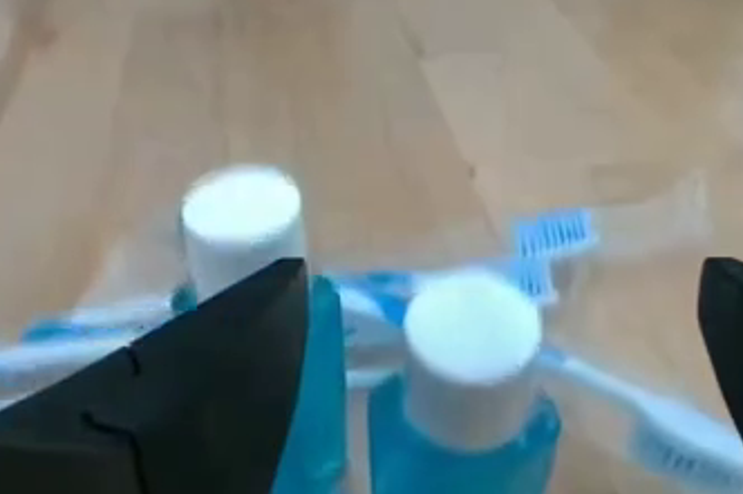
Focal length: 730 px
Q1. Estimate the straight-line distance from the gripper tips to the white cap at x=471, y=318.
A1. About 1.2 cm.

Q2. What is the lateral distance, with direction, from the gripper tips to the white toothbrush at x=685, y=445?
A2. I'd say 4.9 cm right.

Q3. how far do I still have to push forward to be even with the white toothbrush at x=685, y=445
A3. Roughly 4.1 cm ahead of the tips.

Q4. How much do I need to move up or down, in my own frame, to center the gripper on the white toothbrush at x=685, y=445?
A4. Jog 6.7 cm down.

